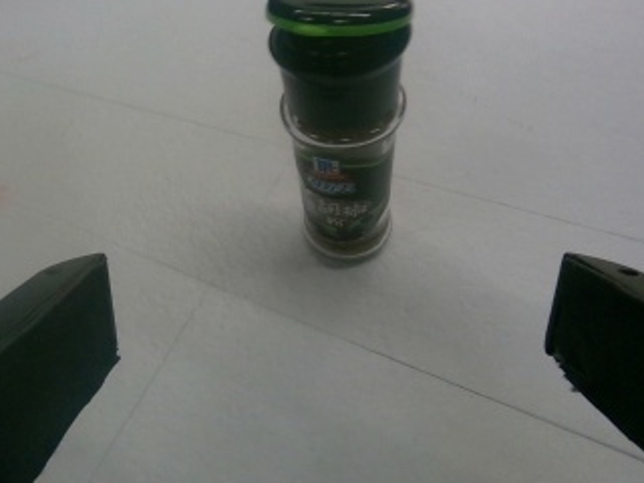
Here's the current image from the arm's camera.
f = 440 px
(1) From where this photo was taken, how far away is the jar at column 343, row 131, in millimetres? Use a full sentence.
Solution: The estimated depth of the jar at column 343, row 131 from the camera is 138 millimetres.
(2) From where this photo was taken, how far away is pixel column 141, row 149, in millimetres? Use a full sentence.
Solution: The estimated depth of pixel column 141, row 149 from the camera is 256 millimetres.
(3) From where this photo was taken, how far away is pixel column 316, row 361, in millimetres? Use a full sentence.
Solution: The estimated depth of pixel column 316, row 361 from the camera is 182 millimetres.
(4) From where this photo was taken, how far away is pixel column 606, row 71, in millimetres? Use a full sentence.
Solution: The estimated depth of pixel column 606, row 71 from the camera is 264 millimetres.
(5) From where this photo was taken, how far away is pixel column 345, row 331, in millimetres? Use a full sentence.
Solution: The estimated depth of pixel column 345, row 331 from the camera is 188 millimetres.
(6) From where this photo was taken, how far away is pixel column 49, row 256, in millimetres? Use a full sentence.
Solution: The estimated depth of pixel column 49, row 256 from the camera is 218 millimetres.
